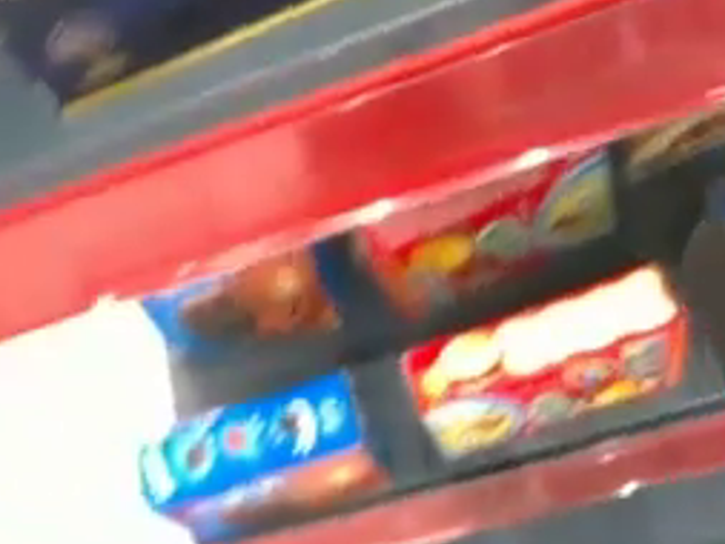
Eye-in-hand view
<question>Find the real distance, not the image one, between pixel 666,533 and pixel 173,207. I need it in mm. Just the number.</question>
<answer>810</answer>
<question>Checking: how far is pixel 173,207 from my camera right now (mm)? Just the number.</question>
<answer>246</answer>
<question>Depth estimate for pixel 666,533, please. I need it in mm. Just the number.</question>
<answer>933</answer>
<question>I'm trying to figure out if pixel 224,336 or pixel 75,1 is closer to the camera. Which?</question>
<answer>pixel 75,1</answer>
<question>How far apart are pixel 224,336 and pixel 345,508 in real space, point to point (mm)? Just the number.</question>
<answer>140</answer>
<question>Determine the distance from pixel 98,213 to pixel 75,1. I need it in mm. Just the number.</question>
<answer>56</answer>
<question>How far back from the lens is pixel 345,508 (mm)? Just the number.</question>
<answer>562</answer>
